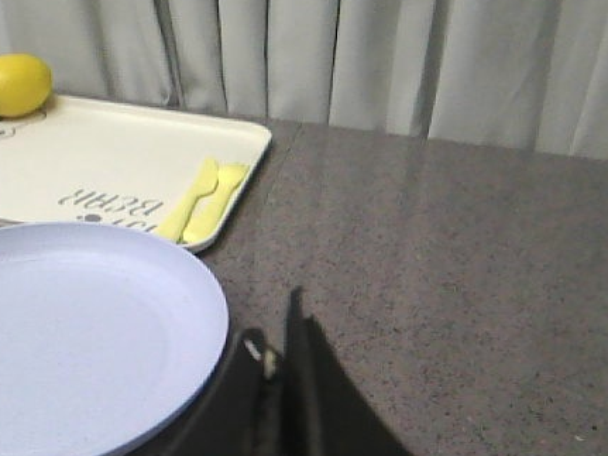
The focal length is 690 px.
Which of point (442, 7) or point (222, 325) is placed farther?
point (442, 7)

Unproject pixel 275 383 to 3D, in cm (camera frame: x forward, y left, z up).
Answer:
(9.4, 0.4, -2.1)

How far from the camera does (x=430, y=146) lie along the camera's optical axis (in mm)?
763

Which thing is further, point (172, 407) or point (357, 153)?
point (357, 153)

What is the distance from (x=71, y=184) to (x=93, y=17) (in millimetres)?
272

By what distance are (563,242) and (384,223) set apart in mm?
149

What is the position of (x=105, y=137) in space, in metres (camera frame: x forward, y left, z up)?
(0.698, 0.204, 0.092)

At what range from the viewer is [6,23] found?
795 millimetres

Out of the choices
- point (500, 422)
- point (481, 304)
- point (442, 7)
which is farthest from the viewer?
point (442, 7)

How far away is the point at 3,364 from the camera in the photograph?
0.407 meters

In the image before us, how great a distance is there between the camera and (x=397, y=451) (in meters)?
0.079

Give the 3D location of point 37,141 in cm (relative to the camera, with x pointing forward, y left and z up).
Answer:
(67.5, 26.4, 8.5)

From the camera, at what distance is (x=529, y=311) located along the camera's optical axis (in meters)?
0.509

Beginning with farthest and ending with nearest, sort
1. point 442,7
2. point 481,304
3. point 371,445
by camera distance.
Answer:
point 442,7 → point 481,304 → point 371,445

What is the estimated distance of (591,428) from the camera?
41.5cm

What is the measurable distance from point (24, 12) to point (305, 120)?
350 millimetres

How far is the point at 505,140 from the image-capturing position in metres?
0.775

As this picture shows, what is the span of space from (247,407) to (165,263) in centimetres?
40.3

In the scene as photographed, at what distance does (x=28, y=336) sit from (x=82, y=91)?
1.524 feet

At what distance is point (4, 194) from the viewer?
0.580 m

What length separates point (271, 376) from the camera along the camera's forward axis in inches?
3.76

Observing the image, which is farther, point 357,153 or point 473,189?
point 357,153

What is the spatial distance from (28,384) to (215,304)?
116 mm
